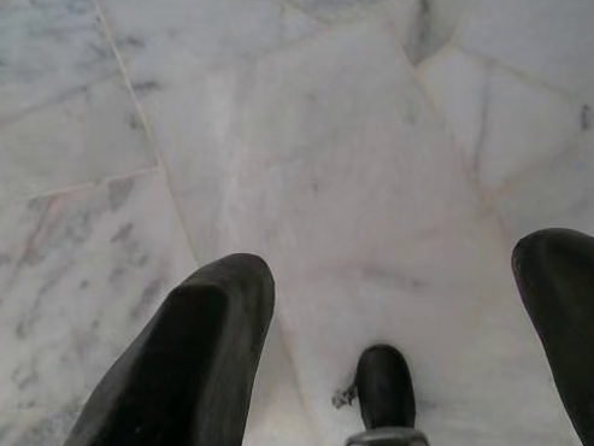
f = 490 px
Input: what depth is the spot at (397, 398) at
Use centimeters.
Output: 59.5 centimeters
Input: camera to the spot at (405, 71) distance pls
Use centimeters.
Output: 65.9 centimeters
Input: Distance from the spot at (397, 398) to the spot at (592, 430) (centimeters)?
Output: 55.7 centimeters
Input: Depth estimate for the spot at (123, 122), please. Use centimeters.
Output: 72.7 centimeters
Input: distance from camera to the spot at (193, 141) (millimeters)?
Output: 706 millimeters
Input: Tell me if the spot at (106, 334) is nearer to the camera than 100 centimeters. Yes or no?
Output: Yes
